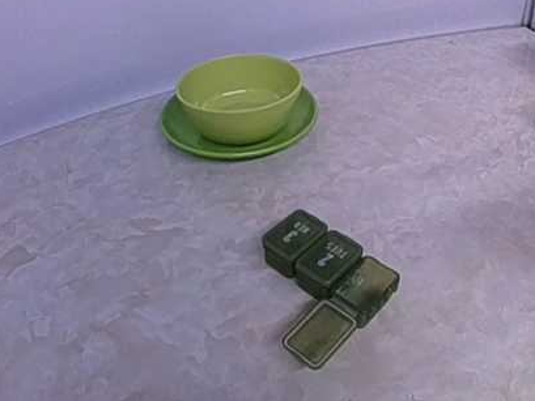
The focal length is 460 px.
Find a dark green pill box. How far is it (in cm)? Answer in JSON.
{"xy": [301, 230], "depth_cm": 30.0}
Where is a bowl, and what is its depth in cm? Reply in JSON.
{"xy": [251, 112], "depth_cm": 35.5}
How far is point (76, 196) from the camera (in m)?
0.399
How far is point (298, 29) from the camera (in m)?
0.537
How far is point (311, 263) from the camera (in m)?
0.282
